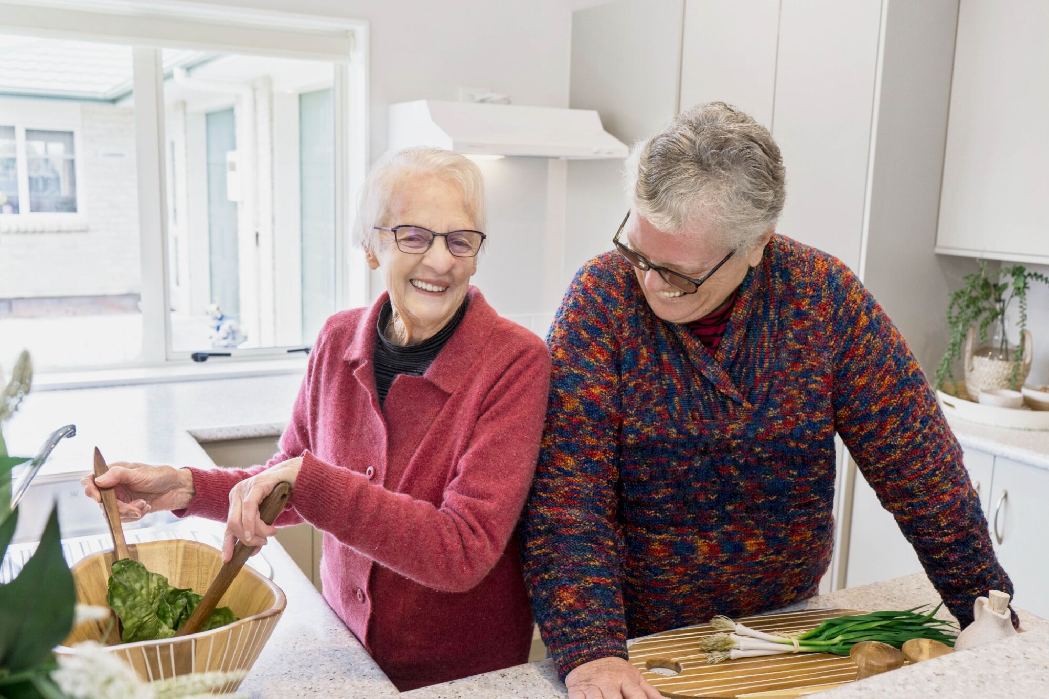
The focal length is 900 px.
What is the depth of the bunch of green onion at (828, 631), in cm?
107.2
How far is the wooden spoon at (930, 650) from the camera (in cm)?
100.7
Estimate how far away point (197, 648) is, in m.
0.88
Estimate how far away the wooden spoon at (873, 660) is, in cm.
97.0
